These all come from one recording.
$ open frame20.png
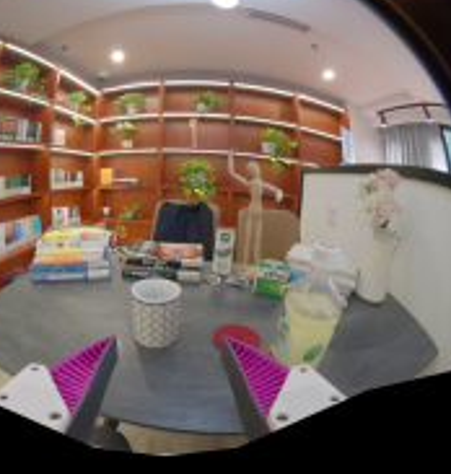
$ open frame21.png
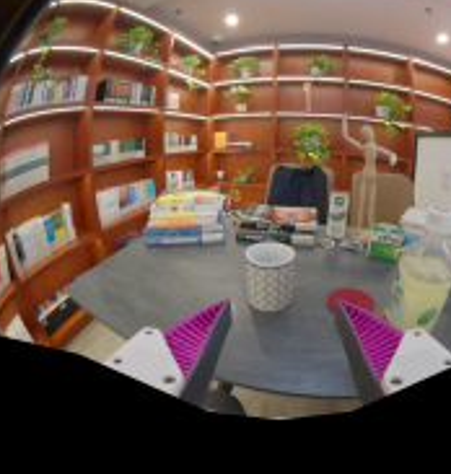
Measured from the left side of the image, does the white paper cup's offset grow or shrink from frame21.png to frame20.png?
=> shrink
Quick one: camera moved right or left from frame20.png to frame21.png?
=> left
